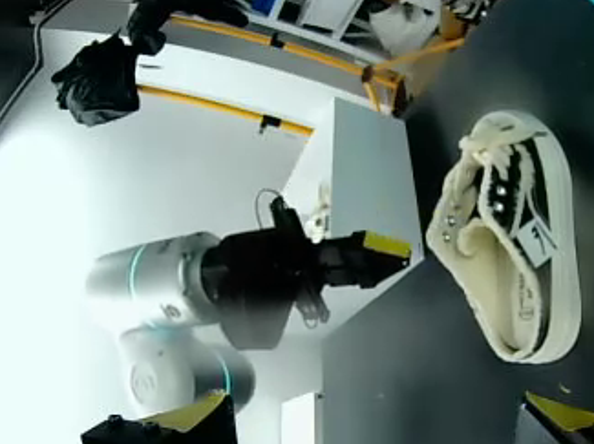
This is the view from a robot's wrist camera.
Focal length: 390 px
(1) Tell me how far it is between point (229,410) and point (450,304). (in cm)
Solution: 36.6 centimeters
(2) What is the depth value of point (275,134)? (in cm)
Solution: 223.2 centimeters
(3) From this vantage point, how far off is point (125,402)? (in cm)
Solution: 137.5 centimeters
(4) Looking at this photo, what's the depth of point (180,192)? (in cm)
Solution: 191.0 centimeters
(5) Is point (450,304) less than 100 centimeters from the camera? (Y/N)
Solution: Y
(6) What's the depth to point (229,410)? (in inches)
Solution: 4.8 inches
